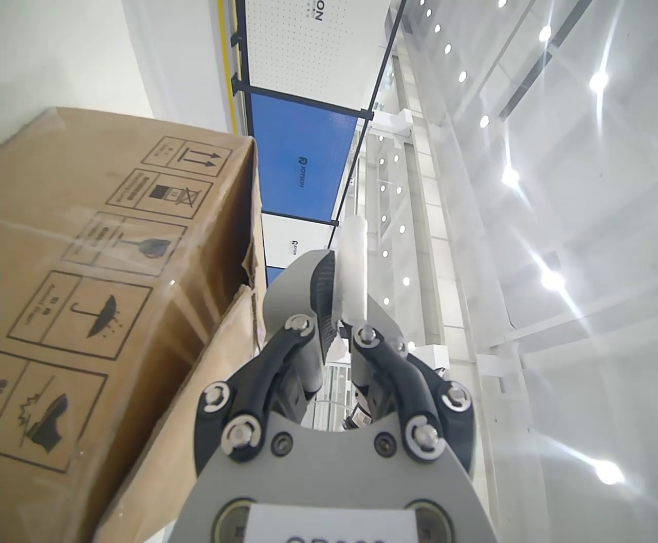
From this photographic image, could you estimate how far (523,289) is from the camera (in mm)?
7170

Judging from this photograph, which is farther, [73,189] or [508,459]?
[508,459]

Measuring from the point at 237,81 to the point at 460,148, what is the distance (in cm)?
1071.5

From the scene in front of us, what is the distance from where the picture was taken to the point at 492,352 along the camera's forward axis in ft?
25.506

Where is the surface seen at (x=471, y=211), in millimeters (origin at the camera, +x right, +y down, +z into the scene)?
(5112, -2266, 9146)

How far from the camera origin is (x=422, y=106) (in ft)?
36.723

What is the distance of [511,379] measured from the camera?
22.869 ft

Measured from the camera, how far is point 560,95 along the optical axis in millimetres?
6032

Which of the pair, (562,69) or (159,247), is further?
(562,69)

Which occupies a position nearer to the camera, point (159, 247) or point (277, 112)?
point (159, 247)

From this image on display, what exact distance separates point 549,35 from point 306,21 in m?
8.891

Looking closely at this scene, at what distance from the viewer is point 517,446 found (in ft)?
20.353

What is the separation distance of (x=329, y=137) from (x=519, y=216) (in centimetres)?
781.6

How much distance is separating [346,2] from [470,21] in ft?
39.090

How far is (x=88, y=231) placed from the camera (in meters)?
0.118

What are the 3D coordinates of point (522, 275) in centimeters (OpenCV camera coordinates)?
(562.6, 12.6, 725.1)

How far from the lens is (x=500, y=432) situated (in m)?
6.760

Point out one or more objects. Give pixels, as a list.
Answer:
- tape strip (354, 247)
